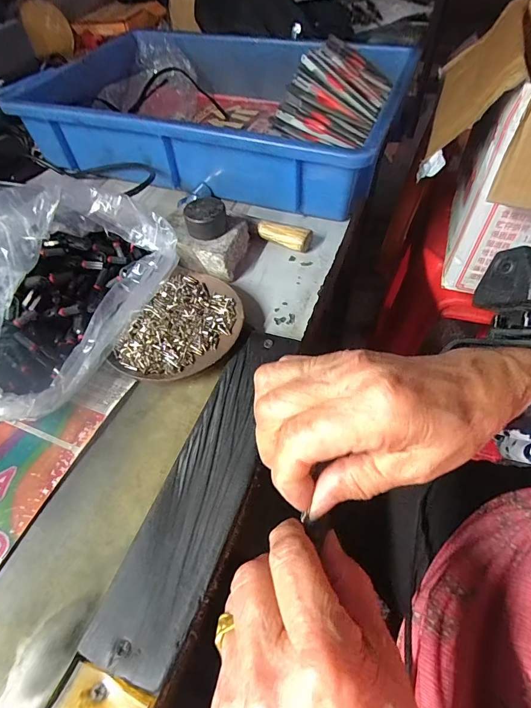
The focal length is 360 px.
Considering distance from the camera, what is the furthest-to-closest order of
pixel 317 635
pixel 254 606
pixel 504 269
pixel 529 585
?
pixel 529 585 → pixel 504 269 → pixel 254 606 → pixel 317 635

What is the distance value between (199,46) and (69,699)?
75.2 centimetres

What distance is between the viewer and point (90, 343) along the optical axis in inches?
10.78

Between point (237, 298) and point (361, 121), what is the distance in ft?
0.915

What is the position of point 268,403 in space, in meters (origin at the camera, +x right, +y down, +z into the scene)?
(0.001, 0.023, 0.166)

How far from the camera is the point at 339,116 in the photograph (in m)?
0.428

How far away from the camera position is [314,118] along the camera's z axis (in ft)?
1.380

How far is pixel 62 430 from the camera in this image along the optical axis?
25.8 cm

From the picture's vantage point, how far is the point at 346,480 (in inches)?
6.40

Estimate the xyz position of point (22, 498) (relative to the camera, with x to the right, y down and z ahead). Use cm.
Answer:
(-15.7, 9.4, 22.9)

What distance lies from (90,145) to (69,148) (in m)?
0.033

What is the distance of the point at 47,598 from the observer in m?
0.195

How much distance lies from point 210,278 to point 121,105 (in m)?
0.389

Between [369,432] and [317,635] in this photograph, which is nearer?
[317,635]

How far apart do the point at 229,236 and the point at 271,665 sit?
12.40 inches

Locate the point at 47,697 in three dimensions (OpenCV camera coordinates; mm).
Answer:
(-106, 167, 166)

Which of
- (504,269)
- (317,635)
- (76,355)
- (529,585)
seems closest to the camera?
(317,635)

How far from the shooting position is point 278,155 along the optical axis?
1.170 ft

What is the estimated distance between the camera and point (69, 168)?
47.6 cm

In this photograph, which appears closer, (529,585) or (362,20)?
(529,585)

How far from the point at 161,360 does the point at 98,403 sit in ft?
0.182

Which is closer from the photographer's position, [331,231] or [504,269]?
[504,269]

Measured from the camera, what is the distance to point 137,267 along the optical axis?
32.0cm
